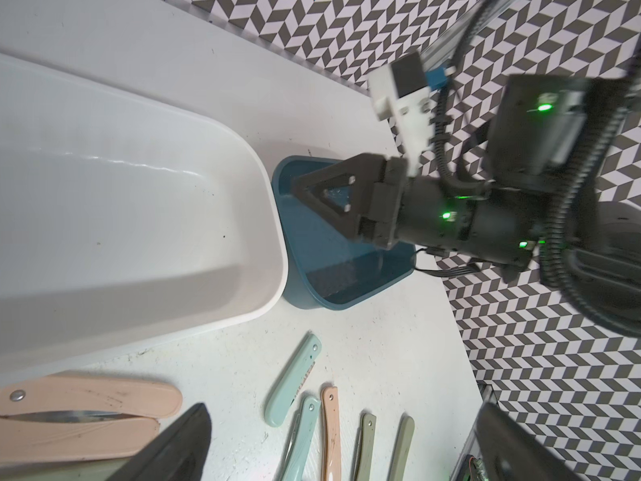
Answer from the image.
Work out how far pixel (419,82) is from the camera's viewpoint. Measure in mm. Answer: 205 millimeters
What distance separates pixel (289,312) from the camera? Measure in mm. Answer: 317 millimeters
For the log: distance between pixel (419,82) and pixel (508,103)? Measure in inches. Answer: 2.5 inches
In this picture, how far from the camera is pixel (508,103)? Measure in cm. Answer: 17.5 centimeters
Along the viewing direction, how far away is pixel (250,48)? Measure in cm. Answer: 41.6 centimeters
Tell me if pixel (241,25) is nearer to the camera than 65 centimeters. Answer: yes
